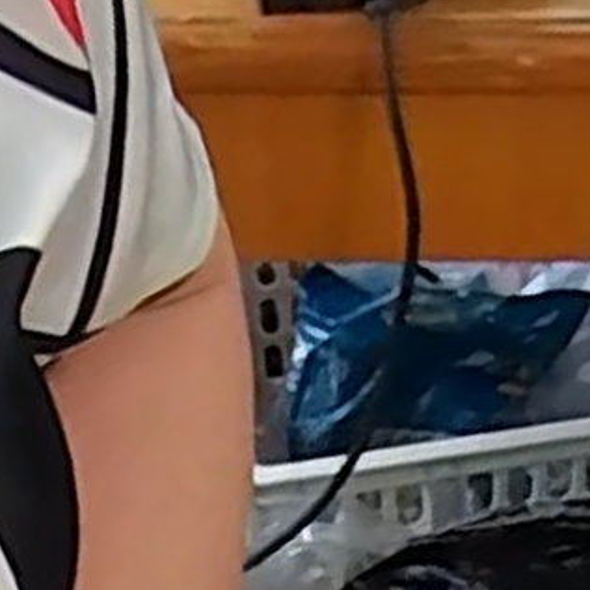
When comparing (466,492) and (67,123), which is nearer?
(67,123)

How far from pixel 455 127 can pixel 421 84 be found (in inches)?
2.06

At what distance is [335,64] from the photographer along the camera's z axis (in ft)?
1.962

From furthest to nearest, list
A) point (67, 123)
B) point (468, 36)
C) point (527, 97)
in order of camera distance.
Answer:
1. point (527, 97)
2. point (468, 36)
3. point (67, 123)

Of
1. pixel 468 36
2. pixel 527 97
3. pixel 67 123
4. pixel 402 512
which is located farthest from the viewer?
pixel 402 512

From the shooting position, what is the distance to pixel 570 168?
619 mm

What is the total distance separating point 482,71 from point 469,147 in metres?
0.060

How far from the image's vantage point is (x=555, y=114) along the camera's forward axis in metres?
0.615

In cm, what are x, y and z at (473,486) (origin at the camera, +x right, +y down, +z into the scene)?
(11.2, 12.0, 88.2)

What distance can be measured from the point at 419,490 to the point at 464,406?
7.3 centimetres

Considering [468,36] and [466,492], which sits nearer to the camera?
[468,36]

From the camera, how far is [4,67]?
0.244 meters

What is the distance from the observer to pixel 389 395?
90.5 cm

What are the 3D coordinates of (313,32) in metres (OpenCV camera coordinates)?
(0.008, -0.108, 0.598)

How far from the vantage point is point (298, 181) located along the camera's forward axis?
2.032 feet

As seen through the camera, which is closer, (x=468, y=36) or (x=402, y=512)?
(x=468, y=36)

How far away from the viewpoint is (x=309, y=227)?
2.037ft

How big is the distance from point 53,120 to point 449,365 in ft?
2.216

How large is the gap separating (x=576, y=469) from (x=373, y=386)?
5.51 inches

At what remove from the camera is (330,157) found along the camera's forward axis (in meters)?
0.609

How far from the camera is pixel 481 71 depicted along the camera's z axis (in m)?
0.569

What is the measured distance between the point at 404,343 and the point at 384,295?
3.5cm

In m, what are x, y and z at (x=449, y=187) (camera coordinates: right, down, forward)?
(0.068, -0.048, 0.628)
